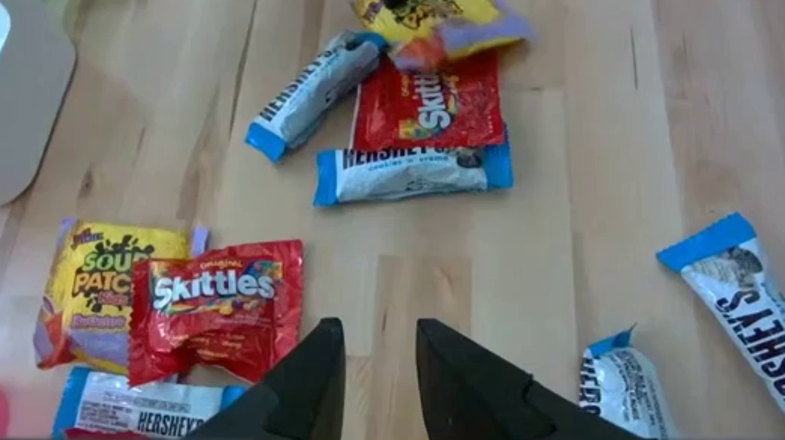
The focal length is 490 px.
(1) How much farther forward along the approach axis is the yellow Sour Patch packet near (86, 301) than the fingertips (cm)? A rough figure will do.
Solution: 11
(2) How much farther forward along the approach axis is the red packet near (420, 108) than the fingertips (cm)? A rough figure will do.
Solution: 15
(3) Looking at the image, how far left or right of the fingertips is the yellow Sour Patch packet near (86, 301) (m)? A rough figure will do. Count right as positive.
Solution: -0.13
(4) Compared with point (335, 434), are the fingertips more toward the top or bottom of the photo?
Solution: top
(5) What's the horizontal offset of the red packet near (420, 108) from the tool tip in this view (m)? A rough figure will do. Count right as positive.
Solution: 0.03
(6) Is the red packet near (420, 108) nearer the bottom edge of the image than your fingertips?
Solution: no
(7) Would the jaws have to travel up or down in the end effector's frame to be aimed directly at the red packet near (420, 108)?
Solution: up
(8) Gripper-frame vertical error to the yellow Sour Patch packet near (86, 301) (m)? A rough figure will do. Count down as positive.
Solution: 0.04
